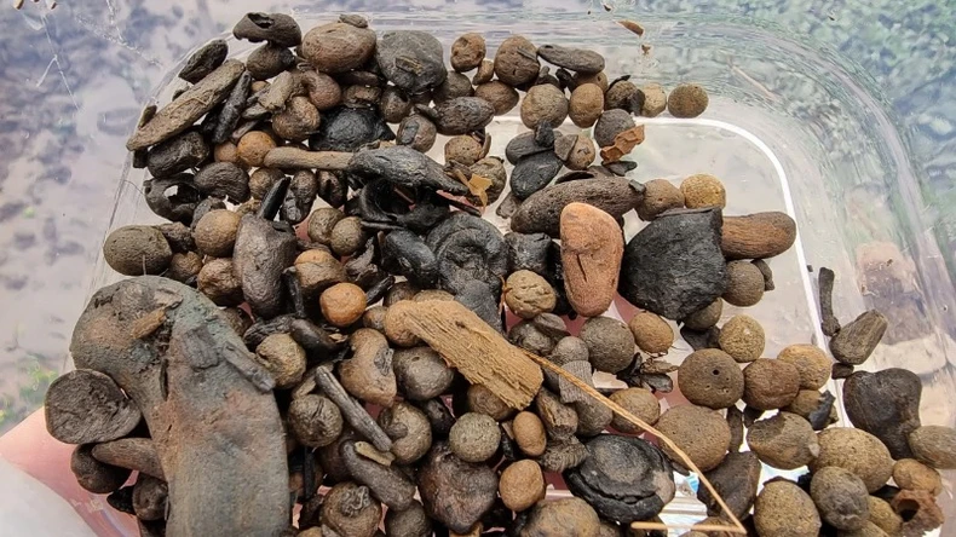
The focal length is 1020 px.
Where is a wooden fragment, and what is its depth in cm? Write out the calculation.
Position in the image: (472, 348)
Edges: (398, 302), (536, 392)
Span in the image = √((536 − 398)² + (392 − 302)²) = 165 px
Real span ≈ 2.8 cm
Depth = focal length × real span ÷ span in the image = 1020 × 2.8 ÷ 165 = 17.3 cm
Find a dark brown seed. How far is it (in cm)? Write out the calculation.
Position in the image: (338, 47)
Edges: (303, 48), (374, 45)
Span in the image = √((374 − 303)² + (48 − 45)²) = 71 px
Real span ≈ 1.4 cm
Depth = focal length × real span ÷ span in the image = 1020 × 1.4 ÷ 71 = 20.1 cm
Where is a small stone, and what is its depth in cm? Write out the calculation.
Position in the image: (589, 258)
Edges: (586, 203), (593, 316)
Span in the image = √((593 − 586)² + (316 − 203)²) = 113 px
Real span ≈ 2.0 cm
Depth = focal length × real span ÷ span in the image = 1020 × 2.0 ÷ 113 = 18.1 cm
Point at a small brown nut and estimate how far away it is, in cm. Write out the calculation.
Position in the image: (854, 455)
Edges: (817, 438), (892, 472)
Span in the image = √((892 − 817)² + (472 − 438)²) = 82 px
Real span ≈ 1.4 cm
Depth = focal length × real span ÷ span in the image = 1020 × 1.4 ÷ 82 = 17.4 cm
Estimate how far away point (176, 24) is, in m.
0.23
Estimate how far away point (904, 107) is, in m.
0.23
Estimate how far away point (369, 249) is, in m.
0.19
